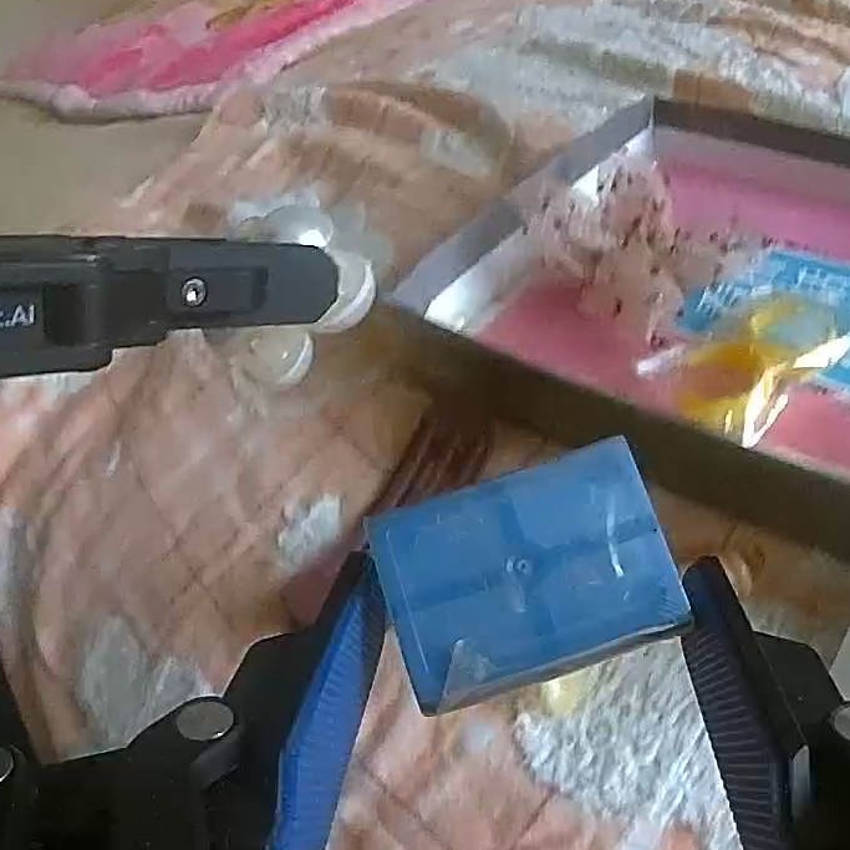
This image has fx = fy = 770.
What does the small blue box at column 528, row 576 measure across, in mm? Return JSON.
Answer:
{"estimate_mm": 39}
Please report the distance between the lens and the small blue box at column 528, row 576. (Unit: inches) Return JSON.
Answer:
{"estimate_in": 4.1}
